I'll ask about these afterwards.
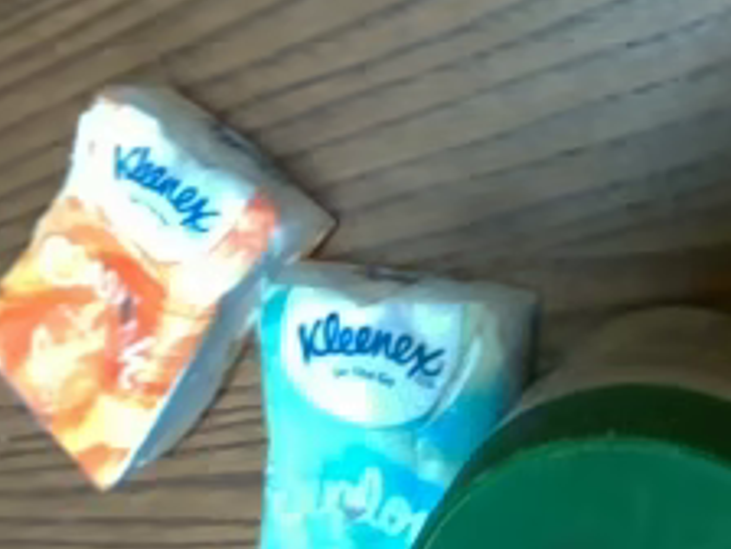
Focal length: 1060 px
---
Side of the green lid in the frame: right.
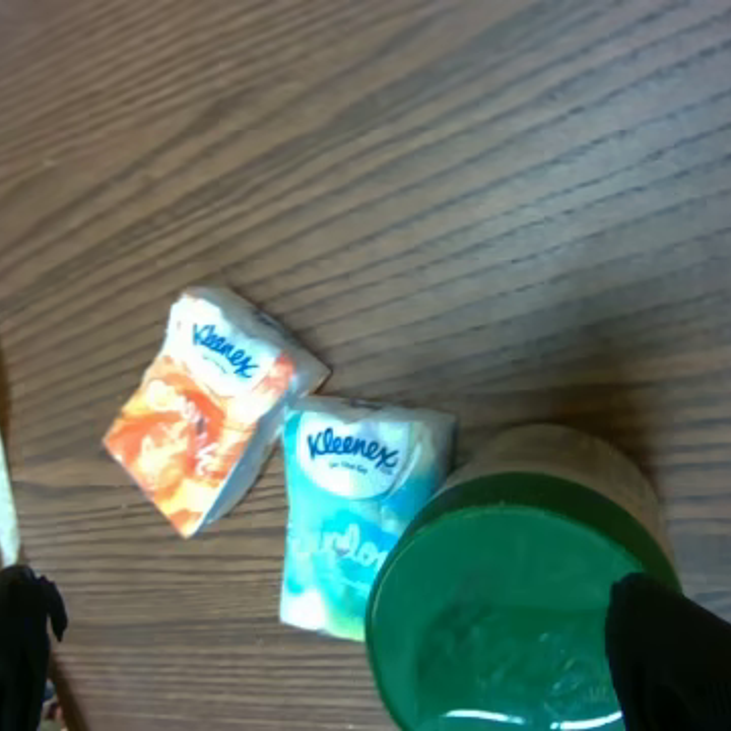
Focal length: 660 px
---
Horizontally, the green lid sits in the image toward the right.
